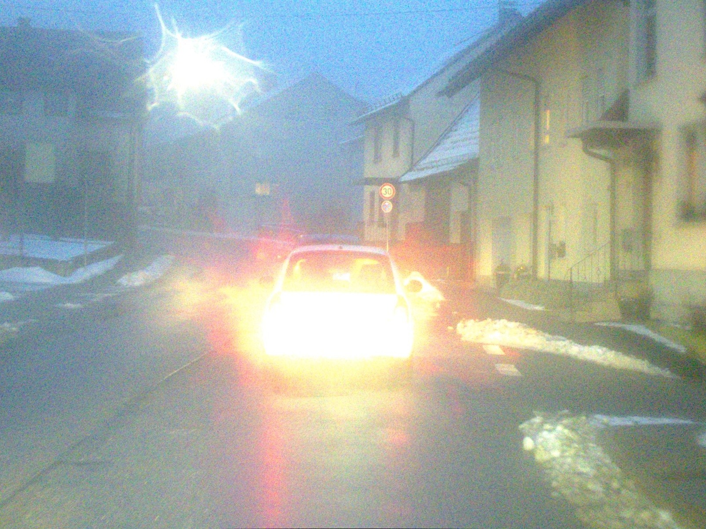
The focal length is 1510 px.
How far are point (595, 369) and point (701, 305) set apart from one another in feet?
14.7

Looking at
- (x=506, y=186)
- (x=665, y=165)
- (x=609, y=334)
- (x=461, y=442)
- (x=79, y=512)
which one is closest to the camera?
(x=79, y=512)

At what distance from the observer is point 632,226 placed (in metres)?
29.5

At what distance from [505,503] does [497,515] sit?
0.28 m

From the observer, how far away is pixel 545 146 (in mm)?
38479

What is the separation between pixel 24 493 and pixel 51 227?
48.9m

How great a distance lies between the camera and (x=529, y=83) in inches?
1595

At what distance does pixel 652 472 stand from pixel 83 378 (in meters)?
7.22

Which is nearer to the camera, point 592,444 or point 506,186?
point 592,444

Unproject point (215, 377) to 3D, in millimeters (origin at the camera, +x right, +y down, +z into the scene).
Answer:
(-1474, 1203, 16217)

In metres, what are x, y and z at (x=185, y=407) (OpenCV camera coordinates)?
(-1.48, 1.26, 13.34)

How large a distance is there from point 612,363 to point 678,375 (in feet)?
3.00

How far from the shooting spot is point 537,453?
1078 cm

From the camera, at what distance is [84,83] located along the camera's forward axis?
65.1 meters

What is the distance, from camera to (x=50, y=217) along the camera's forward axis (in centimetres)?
5655

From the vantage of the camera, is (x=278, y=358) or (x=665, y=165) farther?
(x=665, y=165)

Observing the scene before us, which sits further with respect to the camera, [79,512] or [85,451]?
[85,451]

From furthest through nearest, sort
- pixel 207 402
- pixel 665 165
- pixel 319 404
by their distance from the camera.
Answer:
1. pixel 665 165
2. pixel 319 404
3. pixel 207 402

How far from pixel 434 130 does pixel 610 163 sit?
25458 mm

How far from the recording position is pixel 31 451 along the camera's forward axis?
1048 centimetres

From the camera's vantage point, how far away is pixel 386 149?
56.7 meters

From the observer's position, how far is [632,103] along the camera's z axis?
2966 cm

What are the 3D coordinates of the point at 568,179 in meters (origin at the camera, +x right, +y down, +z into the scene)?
(5.06, -1.99, 35.56)
